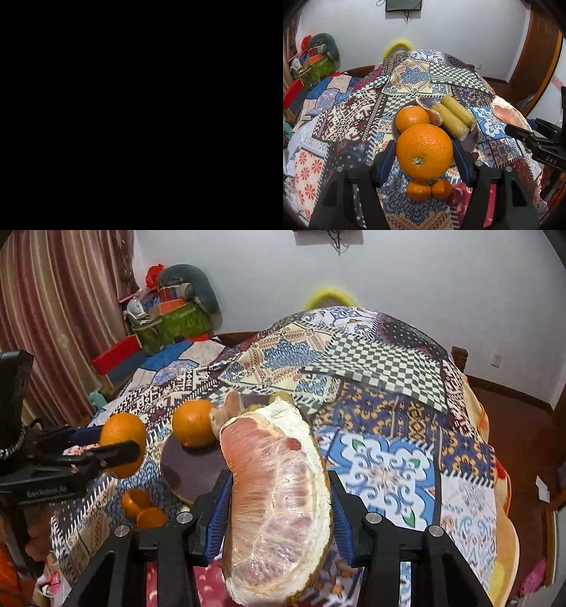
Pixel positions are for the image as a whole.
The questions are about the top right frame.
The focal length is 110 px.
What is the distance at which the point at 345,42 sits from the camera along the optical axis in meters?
0.88

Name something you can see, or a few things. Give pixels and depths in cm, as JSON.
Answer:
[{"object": "patchwork cloth", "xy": [353, 113], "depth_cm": 24.1}, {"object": "peeled mandarin", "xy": [418, 190], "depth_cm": 12.8}, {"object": "plate", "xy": [470, 141], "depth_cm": 21.5}, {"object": "dark red fruit", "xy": [453, 196], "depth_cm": 13.0}]

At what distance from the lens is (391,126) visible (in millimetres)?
222

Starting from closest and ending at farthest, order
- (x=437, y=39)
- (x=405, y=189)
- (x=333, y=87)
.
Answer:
1. (x=405, y=189)
2. (x=333, y=87)
3. (x=437, y=39)

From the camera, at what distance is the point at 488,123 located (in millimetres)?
260

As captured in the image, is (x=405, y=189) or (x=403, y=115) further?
(x=403, y=115)

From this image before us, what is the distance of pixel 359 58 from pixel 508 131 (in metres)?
1.61

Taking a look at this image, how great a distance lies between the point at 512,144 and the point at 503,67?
82.00 inches

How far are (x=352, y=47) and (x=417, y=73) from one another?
1244 millimetres

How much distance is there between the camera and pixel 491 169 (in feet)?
0.21

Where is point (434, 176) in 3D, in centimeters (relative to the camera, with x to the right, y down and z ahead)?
(1.0, 6.0, 9.3)

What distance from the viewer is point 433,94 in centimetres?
36.5

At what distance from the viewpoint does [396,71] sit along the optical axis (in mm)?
397

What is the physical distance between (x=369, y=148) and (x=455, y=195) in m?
0.18

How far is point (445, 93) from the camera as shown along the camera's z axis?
0.37 meters

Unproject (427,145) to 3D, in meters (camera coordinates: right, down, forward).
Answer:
(0.003, 0.028, 0.094)

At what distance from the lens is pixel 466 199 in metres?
0.13

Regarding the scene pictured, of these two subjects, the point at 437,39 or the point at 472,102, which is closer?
the point at 472,102
